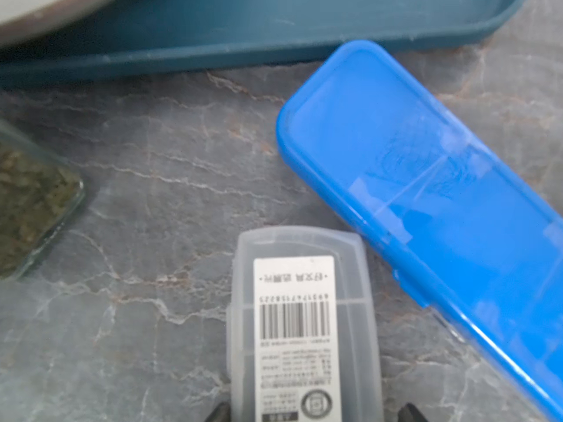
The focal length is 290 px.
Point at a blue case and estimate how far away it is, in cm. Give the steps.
Pixel: (485, 254)
Edge pixels: (440, 313), (545, 202)
Size in pixels = √((545 − 440)² + (313 − 202)²) = 153 px
True size ≈ 5.0 cm
Depth = focal length × true size / size in pixels = 290 × 5.0 / 153 = 9.5 cm
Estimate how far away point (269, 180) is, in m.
0.109
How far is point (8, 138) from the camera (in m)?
0.075
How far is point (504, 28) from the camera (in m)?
0.127
